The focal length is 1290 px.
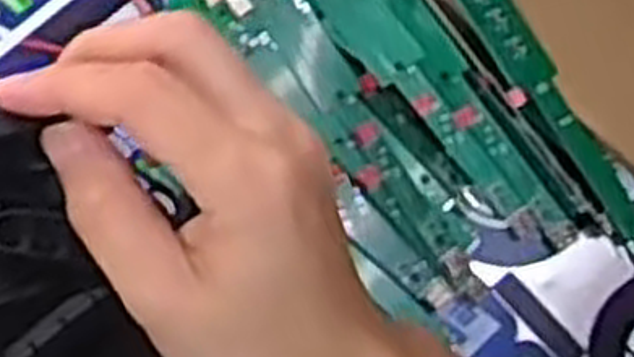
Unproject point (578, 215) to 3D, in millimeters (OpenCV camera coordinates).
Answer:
(95, 13, 476)

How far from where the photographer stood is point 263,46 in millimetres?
461

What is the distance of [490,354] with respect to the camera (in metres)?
0.468

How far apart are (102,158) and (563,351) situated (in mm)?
195

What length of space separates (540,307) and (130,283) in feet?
0.570

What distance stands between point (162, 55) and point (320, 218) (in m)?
0.064

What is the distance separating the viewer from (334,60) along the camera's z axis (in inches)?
18.53

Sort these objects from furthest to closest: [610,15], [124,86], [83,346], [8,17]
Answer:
1. [610,15]
2. [8,17]
3. [83,346]
4. [124,86]

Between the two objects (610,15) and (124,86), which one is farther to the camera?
(610,15)

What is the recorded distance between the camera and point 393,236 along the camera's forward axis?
0.463 m

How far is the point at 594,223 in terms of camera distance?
1.564 feet

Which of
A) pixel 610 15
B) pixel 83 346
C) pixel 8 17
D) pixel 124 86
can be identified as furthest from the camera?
pixel 610 15

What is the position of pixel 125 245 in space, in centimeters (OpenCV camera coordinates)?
(-5.4, 1.9, 36.1)

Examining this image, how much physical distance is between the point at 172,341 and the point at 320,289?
4.5cm

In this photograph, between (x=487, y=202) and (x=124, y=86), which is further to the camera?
(x=487, y=202)

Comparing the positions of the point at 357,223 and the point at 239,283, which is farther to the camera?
the point at 357,223

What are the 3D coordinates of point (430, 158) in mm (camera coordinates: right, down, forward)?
(41, -7, 475)

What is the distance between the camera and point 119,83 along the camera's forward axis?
353 millimetres

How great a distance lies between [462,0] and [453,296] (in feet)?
0.353

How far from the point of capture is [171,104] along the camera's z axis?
34.9cm

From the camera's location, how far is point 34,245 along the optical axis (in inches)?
16.27

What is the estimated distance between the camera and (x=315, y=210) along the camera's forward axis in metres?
0.364
